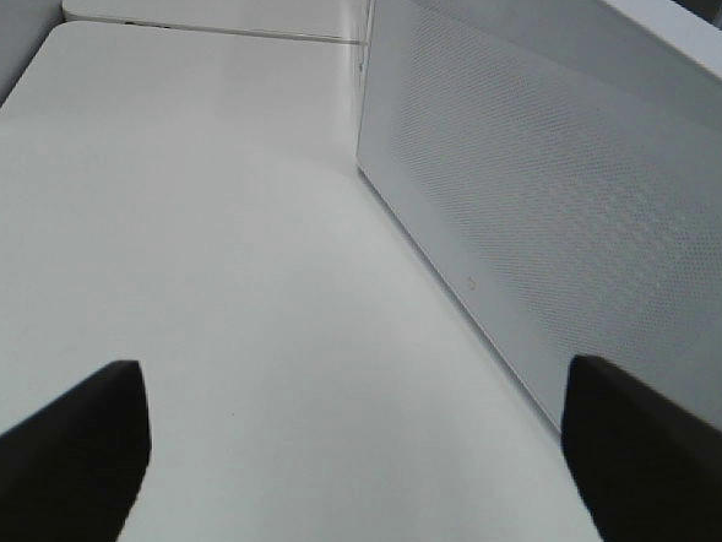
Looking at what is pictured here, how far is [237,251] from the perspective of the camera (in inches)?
17.62

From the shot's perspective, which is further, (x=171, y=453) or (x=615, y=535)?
(x=171, y=453)

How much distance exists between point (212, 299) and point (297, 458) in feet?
0.420

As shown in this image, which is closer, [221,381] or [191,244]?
[221,381]

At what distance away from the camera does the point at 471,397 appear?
0.383 meters

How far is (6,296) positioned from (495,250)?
0.324 metres

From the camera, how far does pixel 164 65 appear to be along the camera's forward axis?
1.943 feet

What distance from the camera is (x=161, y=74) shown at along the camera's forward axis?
0.583 metres

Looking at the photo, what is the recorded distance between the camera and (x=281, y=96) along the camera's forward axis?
1.873 feet

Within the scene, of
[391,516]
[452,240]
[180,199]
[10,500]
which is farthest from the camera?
[180,199]

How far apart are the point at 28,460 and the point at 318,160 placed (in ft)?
1.481

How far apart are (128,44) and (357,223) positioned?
1.092 feet

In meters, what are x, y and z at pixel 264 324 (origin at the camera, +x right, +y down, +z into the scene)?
(-0.065, 0.036, 0.409)

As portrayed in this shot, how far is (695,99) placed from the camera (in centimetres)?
21.9

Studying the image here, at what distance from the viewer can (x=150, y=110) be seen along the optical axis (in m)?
0.547

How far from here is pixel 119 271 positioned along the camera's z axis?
429mm

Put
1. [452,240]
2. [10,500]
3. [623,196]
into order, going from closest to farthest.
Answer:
[10,500] < [623,196] < [452,240]

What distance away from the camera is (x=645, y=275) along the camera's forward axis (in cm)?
26.9

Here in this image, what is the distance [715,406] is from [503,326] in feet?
0.473

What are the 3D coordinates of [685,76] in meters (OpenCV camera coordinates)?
(0.118, -0.071, 0.220)

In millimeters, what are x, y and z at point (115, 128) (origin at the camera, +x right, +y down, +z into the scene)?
(-215, -125, 528)

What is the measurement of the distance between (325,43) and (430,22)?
30.7 centimetres
